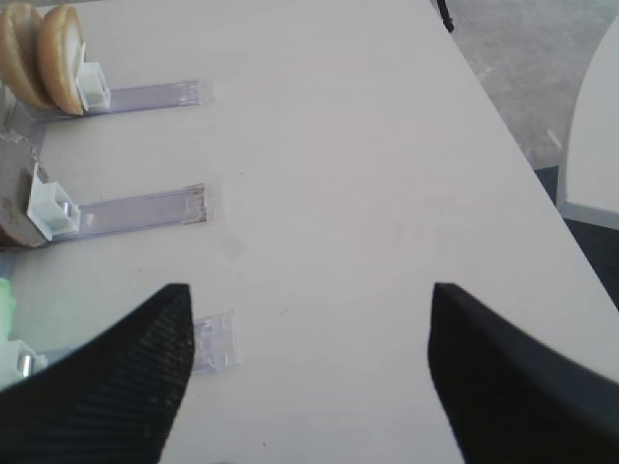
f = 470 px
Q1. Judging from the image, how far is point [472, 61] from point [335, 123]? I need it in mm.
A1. Approximately 1672 mm.

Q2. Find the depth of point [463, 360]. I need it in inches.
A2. Approximately 3.9 in.

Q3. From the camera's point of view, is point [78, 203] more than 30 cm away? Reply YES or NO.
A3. YES.

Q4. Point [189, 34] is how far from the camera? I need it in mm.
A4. Approximately 553 mm.

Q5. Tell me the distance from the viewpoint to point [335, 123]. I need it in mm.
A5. Approximately 460 mm.

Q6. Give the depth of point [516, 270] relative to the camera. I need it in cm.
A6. Approximately 36.1 cm.

